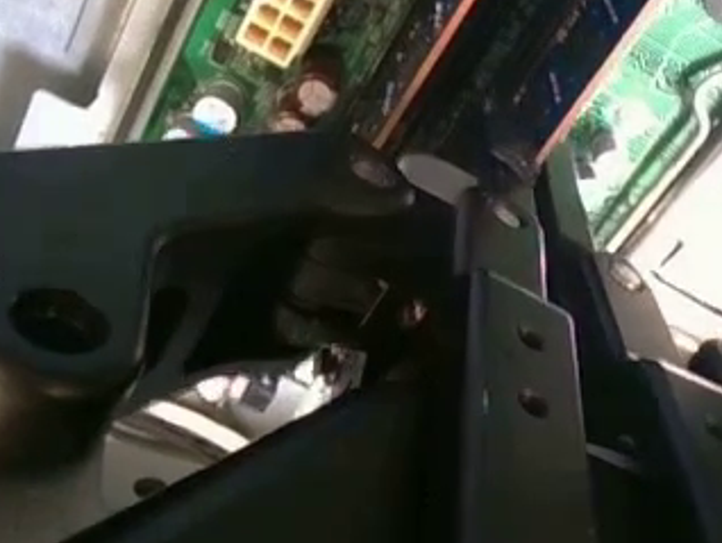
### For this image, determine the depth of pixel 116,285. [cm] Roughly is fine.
The picture puts pixel 116,285 at a depth of 8 centimetres.

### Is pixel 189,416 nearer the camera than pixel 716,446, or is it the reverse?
Depth-wise, of pixel 189,416 and pixel 716,446, the nearer is pixel 716,446.

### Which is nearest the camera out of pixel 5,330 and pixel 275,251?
Checking pixel 5,330 against pixel 275,251, the one with less depth is pixel 5,330.

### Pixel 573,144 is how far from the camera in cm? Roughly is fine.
The z-distance from the camera to pixel 573,144 is 17 centimetres.

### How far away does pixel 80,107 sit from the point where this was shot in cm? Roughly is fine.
From the viewpoint of this photo, pixel 80,107 is 18 centimetres away.

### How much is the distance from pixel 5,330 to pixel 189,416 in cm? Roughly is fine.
Pixel 5,330 and pixel 189,416 are 16 centimetres apart.

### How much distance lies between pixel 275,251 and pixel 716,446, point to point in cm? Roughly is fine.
Going straight from pixel 275,251 to pixel 716,446 covers 5 centimetres.

